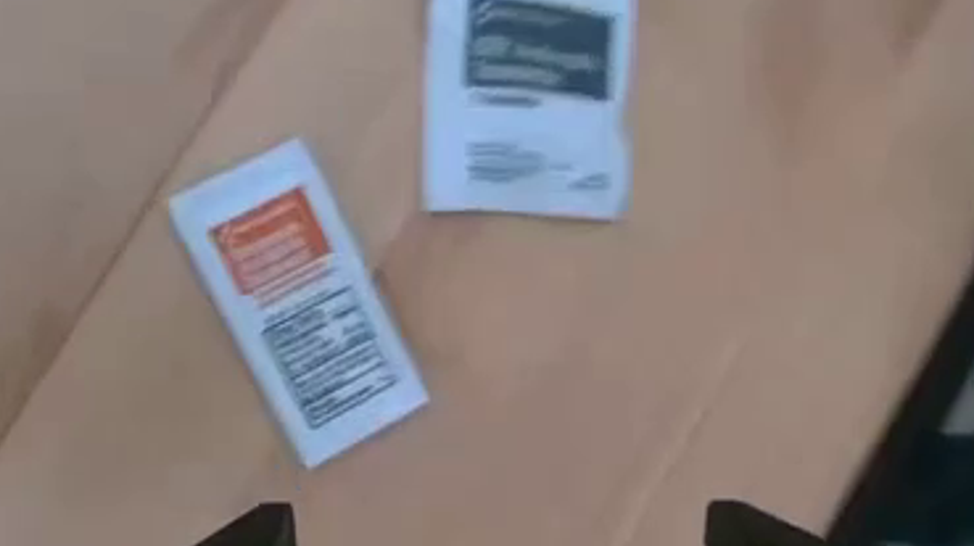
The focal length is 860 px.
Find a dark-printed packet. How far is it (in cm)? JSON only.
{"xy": [529, 112], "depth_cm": 19.2}
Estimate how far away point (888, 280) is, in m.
0.236
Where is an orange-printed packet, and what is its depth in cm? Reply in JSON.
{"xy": [296, 299], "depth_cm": 18.2}
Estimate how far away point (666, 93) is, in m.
0.205
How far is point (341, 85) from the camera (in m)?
0.179
